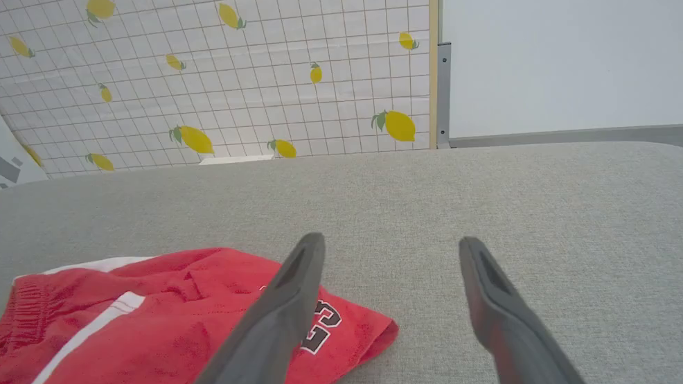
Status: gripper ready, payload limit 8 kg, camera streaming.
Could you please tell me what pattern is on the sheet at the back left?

Yellow lemons on a grid

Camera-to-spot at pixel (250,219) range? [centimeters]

34.8 centimeters

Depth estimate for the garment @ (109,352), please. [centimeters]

17.3 centimeters

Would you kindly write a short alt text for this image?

Gripper fingers over a grey surface with a crumpled red garment on it.

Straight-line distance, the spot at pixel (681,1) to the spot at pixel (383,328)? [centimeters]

120.1 centimeters

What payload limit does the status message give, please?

8 kg

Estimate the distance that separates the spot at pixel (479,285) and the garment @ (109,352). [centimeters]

18.3 centimeters

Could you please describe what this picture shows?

A red garment with white trim lies on a grey surface in front of two dark gripper fingers, with a lemon-patterned sheet and a plain white panel behind.

